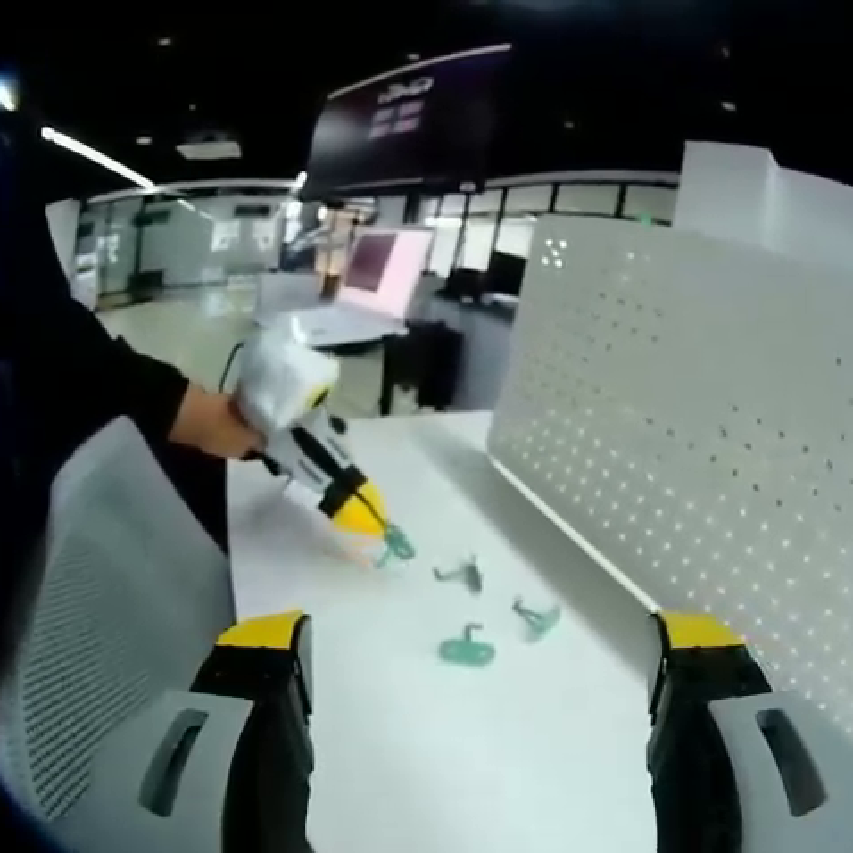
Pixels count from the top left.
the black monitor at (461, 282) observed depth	275 centimeters
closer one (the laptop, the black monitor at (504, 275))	the laptop
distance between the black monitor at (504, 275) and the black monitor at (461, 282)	34 centimeters
